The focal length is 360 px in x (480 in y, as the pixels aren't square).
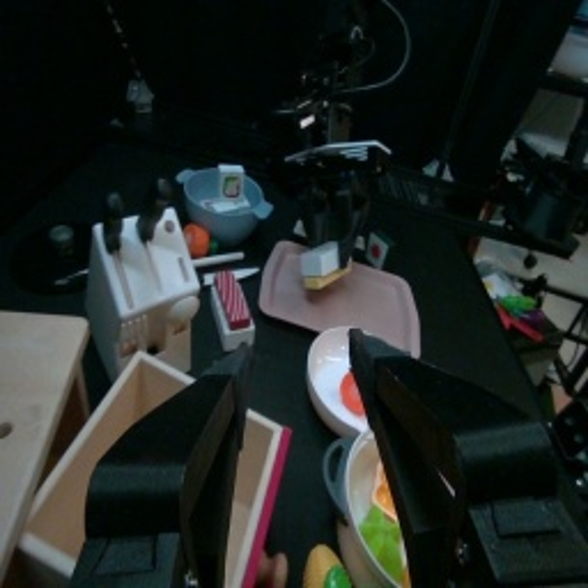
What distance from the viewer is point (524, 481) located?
0.071 meters

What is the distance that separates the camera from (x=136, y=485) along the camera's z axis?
7.0 centimetres

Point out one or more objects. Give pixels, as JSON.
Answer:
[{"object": "wooden box", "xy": [86, 467]}, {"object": "white knife block", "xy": [143, 267]}, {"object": "plate", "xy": [327, 368]}, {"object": "blue bowl", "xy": [223, 223]}]

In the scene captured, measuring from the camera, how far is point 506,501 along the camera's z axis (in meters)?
0.071

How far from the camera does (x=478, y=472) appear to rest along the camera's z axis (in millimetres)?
71

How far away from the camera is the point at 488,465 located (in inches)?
2.80
